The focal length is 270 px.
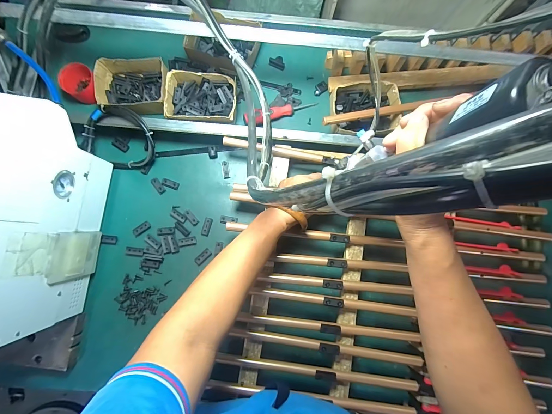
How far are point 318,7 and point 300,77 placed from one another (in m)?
0.317

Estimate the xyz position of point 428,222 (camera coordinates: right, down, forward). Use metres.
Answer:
(0.145, 0.015, 0.256)

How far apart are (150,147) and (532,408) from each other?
0.634m

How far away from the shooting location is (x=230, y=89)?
55.8cm

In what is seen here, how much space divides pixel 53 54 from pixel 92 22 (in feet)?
0.702

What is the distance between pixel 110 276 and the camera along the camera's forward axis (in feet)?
1.794

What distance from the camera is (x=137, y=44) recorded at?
665 mm

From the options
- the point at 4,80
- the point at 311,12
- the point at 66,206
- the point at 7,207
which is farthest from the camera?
the point at 311,12

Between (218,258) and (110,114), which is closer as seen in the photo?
(218,258)

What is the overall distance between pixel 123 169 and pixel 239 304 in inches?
16.28

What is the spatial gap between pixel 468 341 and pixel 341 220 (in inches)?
13.19

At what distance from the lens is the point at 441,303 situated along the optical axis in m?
0.262

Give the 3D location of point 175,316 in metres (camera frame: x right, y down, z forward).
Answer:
(-0.115, 0.124, 0.305)

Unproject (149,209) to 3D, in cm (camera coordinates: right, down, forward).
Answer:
(-26.6, 0.5, 56.3)

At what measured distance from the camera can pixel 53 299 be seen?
0.448 metres

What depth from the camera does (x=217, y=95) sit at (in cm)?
55.4

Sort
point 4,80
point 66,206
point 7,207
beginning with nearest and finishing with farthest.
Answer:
point 7,207 → point 66,206 → point 4,80

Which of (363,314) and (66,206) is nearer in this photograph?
(66,206)

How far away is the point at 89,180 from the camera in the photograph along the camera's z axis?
489 millimetres

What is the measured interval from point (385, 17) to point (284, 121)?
0.540 metres

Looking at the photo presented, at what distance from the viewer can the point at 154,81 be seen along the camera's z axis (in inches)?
22.57

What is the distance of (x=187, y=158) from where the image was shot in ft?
1.898

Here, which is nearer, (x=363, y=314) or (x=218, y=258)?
(x=218, y=258)
